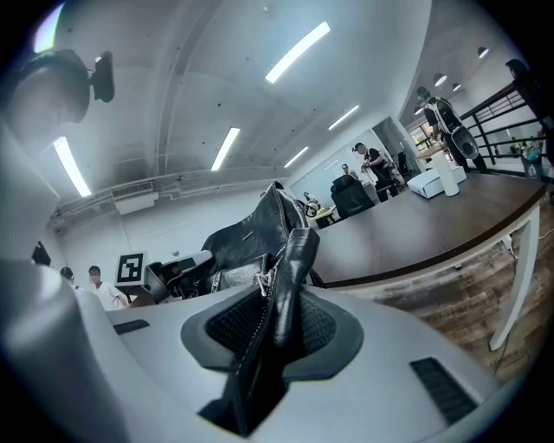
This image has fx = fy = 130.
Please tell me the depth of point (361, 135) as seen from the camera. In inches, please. ~154.9 in
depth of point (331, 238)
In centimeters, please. ~84.3 cm
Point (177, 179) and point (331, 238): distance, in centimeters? ~313.0 cm
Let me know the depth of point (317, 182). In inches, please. ~217.4 in
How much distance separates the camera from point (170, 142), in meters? ~2.223 m
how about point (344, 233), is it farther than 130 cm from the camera nope
